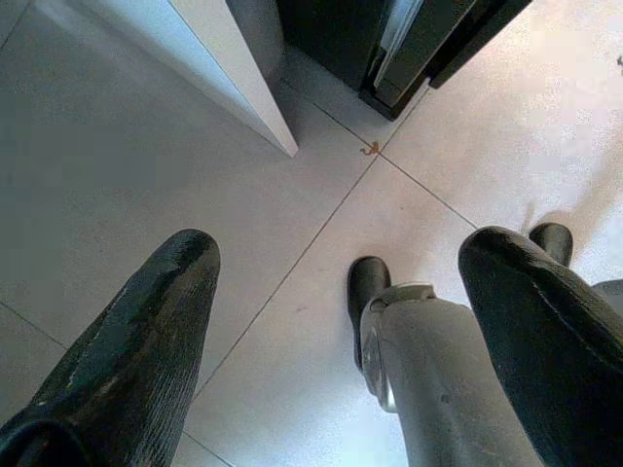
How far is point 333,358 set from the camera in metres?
0.635

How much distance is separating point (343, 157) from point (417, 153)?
116 mm

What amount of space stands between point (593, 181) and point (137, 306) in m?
0.722

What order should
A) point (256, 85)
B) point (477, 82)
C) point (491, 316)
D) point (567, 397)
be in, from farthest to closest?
point (477, 82) > point (256, 85) > point (491, 316) > point (567, 397)

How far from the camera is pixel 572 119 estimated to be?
60.8cm

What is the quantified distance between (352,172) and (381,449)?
17.82 inches

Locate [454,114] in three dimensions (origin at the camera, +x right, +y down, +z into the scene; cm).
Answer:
(21.6, -18.3, 61.4)

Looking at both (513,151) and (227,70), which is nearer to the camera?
(227,70)

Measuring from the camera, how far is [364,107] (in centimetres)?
61.6

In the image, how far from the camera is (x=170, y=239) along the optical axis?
0.299 ft

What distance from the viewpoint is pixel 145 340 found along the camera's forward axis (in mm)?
61

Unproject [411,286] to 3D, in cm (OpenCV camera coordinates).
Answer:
(8.5, 4.8, 34.8)

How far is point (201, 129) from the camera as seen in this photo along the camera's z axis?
62.2 centimetres

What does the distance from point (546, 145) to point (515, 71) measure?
0.124 m

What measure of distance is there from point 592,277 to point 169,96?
2.384 ft

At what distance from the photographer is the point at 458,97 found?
0.612 meters

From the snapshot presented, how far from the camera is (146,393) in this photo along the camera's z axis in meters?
0.060

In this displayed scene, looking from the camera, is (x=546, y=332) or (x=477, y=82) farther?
(x=477, y=82)

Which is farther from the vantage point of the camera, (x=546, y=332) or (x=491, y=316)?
(x=491, y=316)

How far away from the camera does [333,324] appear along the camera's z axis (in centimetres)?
63.3

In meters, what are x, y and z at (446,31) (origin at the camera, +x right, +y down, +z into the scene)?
(0.108, -0.165, 0.324)

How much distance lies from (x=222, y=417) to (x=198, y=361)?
2.059 ft

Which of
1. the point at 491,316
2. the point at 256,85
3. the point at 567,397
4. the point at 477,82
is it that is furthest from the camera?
the point at 477,82
